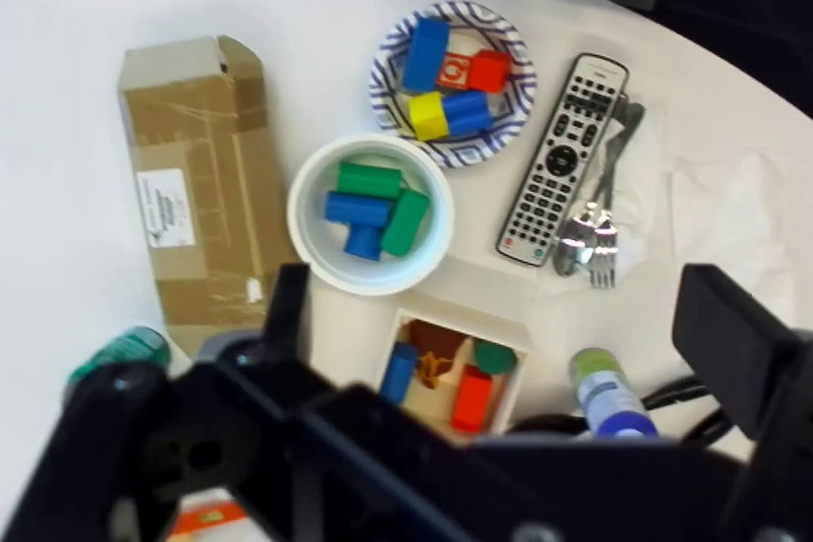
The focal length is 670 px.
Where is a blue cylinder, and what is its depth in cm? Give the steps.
Location: (353, 209)
Opposite edges: (326, 205), (389, 214)
Span in the image = √((389 − 326)² + (214 − 205)²) = 64 px
Real span ≈ 6.3 cm
Distance = focal length × real span ÷ span in the image = 670 × 6.3 ÷ 64 = 66.0 cm
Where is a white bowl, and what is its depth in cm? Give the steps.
Location: (370, 278)
Opposite edges: (287, 215), (453, 215)
Span in the image = 453 − 287 = 166 px
Real span ≈ 15.7 cm
Distance = focal length × real span ÷ span in the image = 670 × 15.7 ÷ 166 = 63.4 cm
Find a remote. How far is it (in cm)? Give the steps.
Location: (599, 75)
Opposite edges: (518, 261), (605, 58)
Span in the image = √((605 − 518)² + (261 − 58)²) = 221 px
Real span ≈ 20.7 cm
Distance = focal length × real span ÷ span in the image = 670 × 20.7 ÷ 221 = 62.8 cm
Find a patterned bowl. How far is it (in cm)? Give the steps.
Location: (480, 28)
Opposite edges: (384, 37), (523, 123)
Span in the image = √((523 − 384)² + (123 − 37)²) = 163 px
Real span ≈ 15.3 cm
Distance = focal length × real span ÷ span in the image = 670 × 15.3 ÷ 163 = 62.9 cm
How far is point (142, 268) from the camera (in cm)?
73.0
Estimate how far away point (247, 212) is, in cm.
63.4
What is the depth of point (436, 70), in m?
0.621
